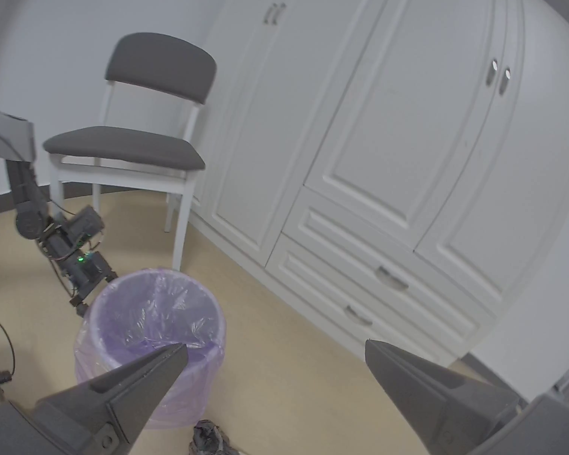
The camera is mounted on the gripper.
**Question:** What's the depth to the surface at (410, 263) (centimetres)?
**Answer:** 51.0cm

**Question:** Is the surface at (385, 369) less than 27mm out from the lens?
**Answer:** no

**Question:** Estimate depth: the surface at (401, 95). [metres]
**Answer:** 0.453m

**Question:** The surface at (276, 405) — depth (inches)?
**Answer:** 15.2in

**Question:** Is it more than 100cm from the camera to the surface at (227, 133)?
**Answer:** no

